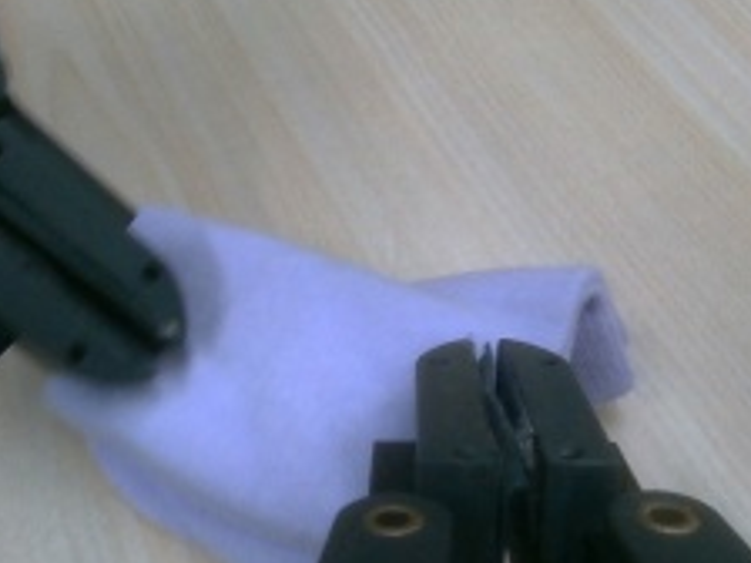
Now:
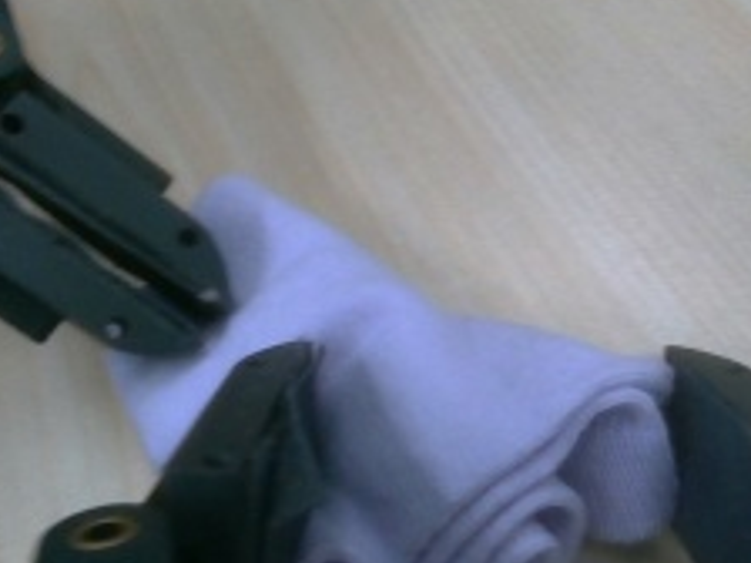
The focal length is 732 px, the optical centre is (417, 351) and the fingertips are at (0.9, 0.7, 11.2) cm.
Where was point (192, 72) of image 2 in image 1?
[174, 82]
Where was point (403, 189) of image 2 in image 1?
[380, 211]
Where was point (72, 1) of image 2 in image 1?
[50, 4]
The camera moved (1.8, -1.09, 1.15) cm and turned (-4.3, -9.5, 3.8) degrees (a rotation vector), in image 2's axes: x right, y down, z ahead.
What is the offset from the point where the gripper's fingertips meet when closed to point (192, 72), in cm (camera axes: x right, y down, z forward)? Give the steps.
Same point in image 1: (174, 82)
Lens distortion: small
Corrected for the turn = (174, 82) rotated by (4.3, 9.5, -3.8) degrees = (279, 43)
Shift in x = 279 − 192 = 87 px
Pixels from centre = 279 − 417 = -138 px
Depth = (focal length × move right − pixels from centre × move ahead) / shift = (732 × 1.8 − (-138) × 1.15) / 87 = (1317.6 − (-158.7)) / 87 = 1476.3 / 87 = 17.0 cm
Right of the camera = (x − centre x) × depth / focal length = (192 − 417) × 17.0 / 732 = -5.2 cm
Down from the camera = (y − centre y) × depth / focal length = (72 − 351) × 17.0 / 732 = -6.5 cm
From the fingertips = (right, down, depth) − fingertips = (-5.2, -6.5, 17.0) − (0.9, 0.7, 11.2) = (-6.1, -7.2, 5.8) cm
Would the fingertips close on that exact spot? no
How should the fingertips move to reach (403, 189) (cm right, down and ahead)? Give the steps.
Same point in image 1: (380, 211)
Lens distortion: small
Corrected for the turn = (380, 211) rotated by (4.3, 9.5, -3.8) degrees = (491, 151)
Shift in x = 491 − 403 = 88 px
Pixels from centre = 491 − 417 = 74 px
Depth = (focal length × move right − pixels from centre × move ahead) / shift = (732 × 1.8 − 74 × 1.15) / 88 = (1317.6 − 85.1) / 88 = 1232.5 / 88 = 14.0 cm
Right of the camera = (x − centre x) × depth / focal length = (403 − 417) × 14.0 / 732 = -0.3 cm
Down from the camera = (y − centre y) × depth / focal length = (189 − 351) × 14.0 / 732 = -3.1 cm
From the fingertips = (right, down, depth) − fingertips = (-0.3, -3.1, 14.0) − (0.9, 0.7, 11.2) = (-1.2, -3.8, 2.8) cm
Would the fingertips close on that exact spot? no
